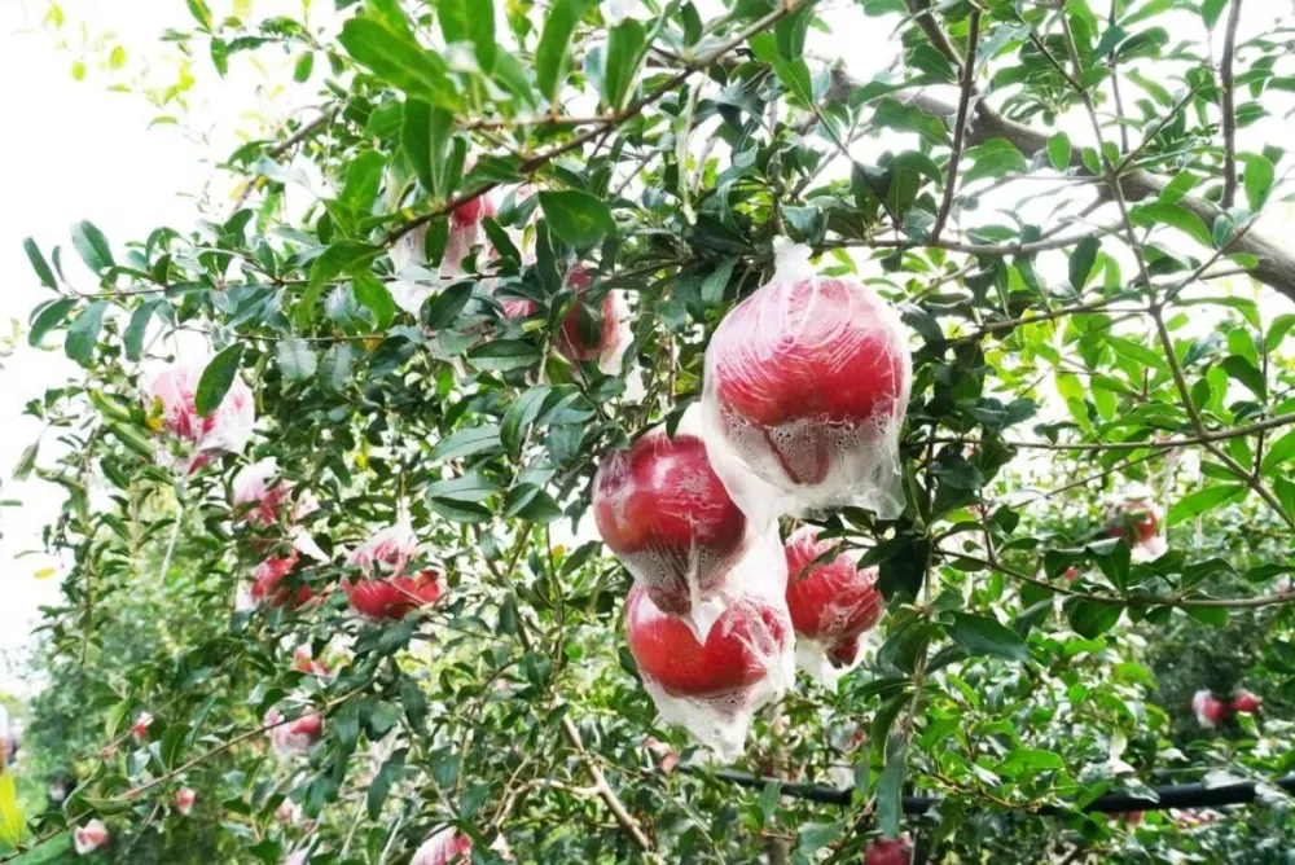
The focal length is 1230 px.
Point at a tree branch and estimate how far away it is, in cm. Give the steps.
Pixel: (960, 128)
Endpoints: (936, 242), (978, 9)
Size in the image = √((978 − 936)² + (242 − 9)²) = 237 px
Physical size ≈ 11.9 cm
Distance from the camera = focal length × physical size ÷ size in the image = 1230 × 11.9 ÷ 237 = 61.8 cm
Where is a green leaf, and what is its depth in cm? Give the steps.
Pixel: (399, 58)
Endpoints: (347, 21), (460, 104)
Size in the image = √((460 − 347)² + (104 − 21)²) = 140 px
Physical size ≈ 4.9 cm
Distance from the camera = focal length × physical size ÷ size in the image = 1230 × 4.9 ÷ 140 = 43.0 cm
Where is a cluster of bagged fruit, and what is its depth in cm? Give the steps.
Pixel: (741, 490)
Endpoints: (686, 727), (834, 276)
Size in the image = √((834 − 686)² + (727 − 276)²) = 475 px
Physical size ≈ 26.9 cm
Distance from the camera = focal length × physical size ÷ size in the image = 1230 × 26.9 ÷ 475 = 69.7 cm
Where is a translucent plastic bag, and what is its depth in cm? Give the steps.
Pixel: (808, 395)
Endpoints: (806, 247), (811, 509)
Size in the image = √((811 − 806)² + (509 − 247)²) = 262 px
Physical size ≈ 13.2 cm
Distance from the camera = focal length × physical size ÷ size in the image = 1230 × 13.2 ÷ 262 = 62.0 cm
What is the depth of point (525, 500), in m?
0.666
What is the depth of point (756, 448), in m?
0.633
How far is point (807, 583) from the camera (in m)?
0.842
